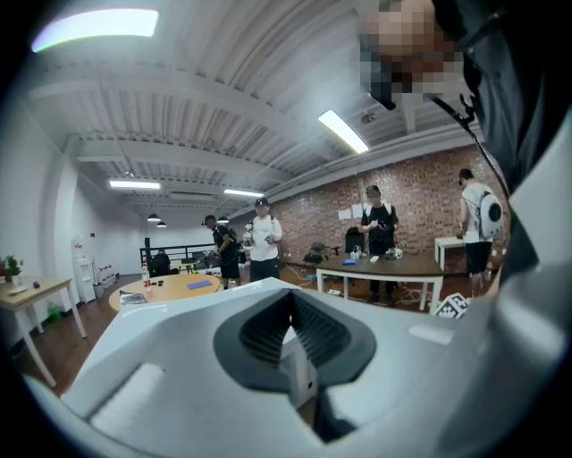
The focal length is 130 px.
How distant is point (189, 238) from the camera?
13.918 ft

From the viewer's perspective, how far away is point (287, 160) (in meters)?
3.138

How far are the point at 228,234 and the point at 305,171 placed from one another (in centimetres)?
284.5

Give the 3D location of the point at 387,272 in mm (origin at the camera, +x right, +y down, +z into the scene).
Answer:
(783, 380, 869)

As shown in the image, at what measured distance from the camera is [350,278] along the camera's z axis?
245.4 centimetres

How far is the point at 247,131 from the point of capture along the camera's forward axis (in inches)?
79.06

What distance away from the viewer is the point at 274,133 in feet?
7.039

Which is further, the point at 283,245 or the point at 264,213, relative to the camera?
the point at 283,245

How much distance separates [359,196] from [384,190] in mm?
539

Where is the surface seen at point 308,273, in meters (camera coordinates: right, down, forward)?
(0.559, 1.246, 3.224)

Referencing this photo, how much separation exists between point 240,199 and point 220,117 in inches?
125.27

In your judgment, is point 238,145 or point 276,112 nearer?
point 276,112

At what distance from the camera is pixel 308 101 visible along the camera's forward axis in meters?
1.482

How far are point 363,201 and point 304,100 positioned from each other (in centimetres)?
220.6

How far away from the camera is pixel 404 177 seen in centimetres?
204.3

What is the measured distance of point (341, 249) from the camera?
9.836 ft

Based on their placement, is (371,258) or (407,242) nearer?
(371,258)
